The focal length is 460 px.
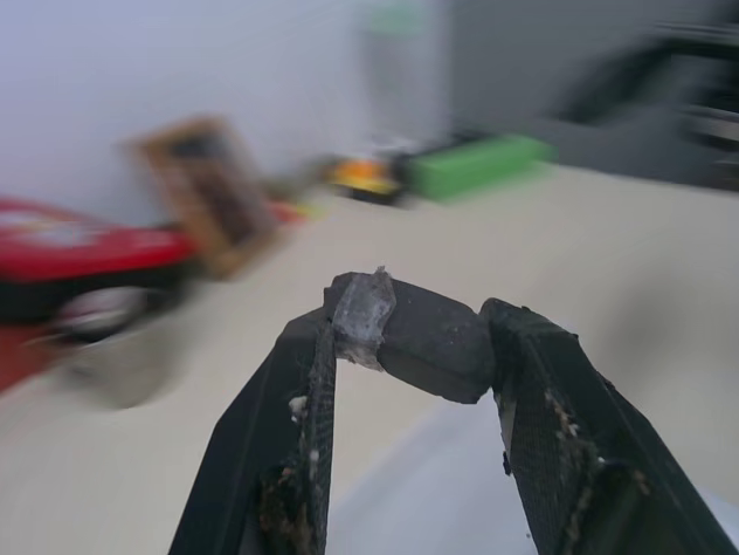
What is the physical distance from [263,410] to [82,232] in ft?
1.525

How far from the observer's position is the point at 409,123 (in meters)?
0.898

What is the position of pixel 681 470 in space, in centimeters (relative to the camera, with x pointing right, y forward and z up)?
(4.2, 6.1, -2.6)

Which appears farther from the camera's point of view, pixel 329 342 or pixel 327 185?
pixel 327 185

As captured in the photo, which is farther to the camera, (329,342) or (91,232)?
(91,232)

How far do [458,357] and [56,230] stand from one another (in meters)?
0.462

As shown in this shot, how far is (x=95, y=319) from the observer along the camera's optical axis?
33.8cm

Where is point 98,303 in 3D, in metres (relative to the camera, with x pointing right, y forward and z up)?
(-0.206, 0.348, -0.020)

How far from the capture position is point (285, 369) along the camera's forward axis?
0.073 meters

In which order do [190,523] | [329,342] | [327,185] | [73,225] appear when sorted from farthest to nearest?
1. [327,185]
2. [73,225]
3. [329,342]
4. [190,523]

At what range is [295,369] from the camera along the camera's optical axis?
73 mm

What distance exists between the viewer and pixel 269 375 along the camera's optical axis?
0.072 meters

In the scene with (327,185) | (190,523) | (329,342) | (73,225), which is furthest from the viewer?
(327,185)

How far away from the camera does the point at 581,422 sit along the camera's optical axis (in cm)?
6.3

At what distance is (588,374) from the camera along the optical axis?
0.070 m

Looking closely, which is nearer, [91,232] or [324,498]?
[324,498]

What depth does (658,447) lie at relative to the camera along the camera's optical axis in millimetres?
63

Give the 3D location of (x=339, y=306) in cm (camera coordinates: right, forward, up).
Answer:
(-0.6, 9.8, -0.6)

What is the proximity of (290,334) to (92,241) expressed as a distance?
43.7cm

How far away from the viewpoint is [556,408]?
2.58 inches

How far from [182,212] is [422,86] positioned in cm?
58.8

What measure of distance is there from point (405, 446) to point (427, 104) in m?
0.783

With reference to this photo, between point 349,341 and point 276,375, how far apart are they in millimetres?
25
